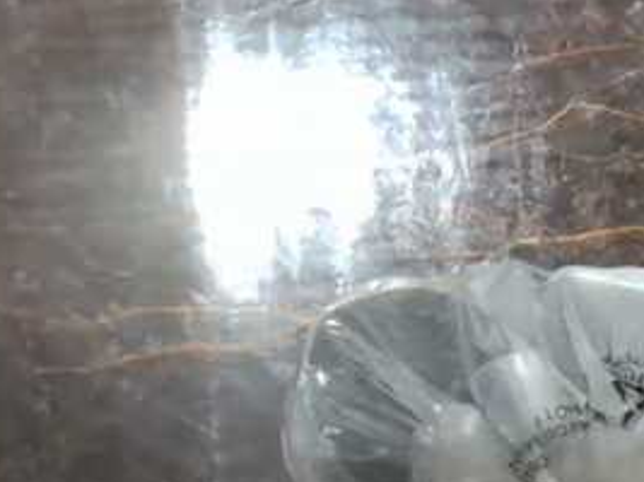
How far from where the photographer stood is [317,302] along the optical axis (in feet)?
1.303

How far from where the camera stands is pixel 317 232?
0.399 meters

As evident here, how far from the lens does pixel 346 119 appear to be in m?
0.401

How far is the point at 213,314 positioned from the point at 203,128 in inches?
2.67

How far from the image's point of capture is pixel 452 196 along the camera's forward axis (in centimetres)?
39.9

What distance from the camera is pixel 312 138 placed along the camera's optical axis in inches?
15.80

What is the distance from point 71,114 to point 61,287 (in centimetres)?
6.3

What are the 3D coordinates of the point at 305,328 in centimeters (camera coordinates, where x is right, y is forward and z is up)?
(-0.6, 39.7, -3.2)

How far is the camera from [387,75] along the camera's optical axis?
402 mm

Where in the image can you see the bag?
(551, 415)

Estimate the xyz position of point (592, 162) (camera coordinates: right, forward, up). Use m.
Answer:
(0.099, 0.398, 0.029)

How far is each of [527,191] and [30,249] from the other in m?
0.182

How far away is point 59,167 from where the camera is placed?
0.402 meters

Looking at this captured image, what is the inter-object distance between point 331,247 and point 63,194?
9.9 centimetres

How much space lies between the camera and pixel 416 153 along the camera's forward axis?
0.400 meters
